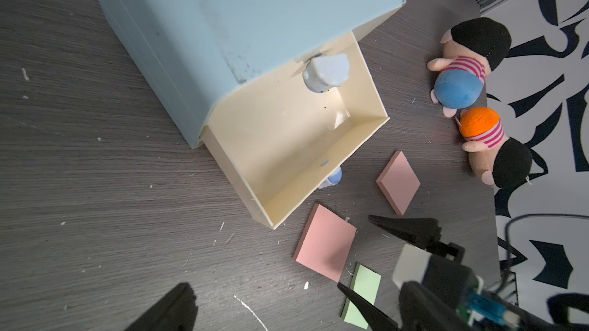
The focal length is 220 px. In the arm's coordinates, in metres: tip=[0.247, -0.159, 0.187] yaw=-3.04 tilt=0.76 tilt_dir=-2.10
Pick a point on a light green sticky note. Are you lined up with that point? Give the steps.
Light green sticky note: at (365, 282)
Where the gripper would land, going straight down: (218, 236)
Offset right in the image ≈ 0.222 m
Offset up in the image ≈ -0.083 m
Image right, in the arm's axes = (cos(yaw), sin(yaw)) = (cos(-3.04), sin(-3.04)) = (-0.995, -0.101)
Image up, in the arm's axes = (-sin(yaw), cos(yaw)) = (0.101, -0.995)
Move = offset right × image right + offset up × image up = 0.222 × (-0.995, -0.101) + (-0.083) × (0.101, -0.995) = (-0.229, 0.060) m
New position = tip + move = (0.247, -0.159) + (-0.229, 0.060) = (0.018, -0.099) m
Distance to move = √((-0.229)² + 0.060²) = 0.237 m
Lined up (within 0.02 m)? 0.237 ≥ 0.02, so no
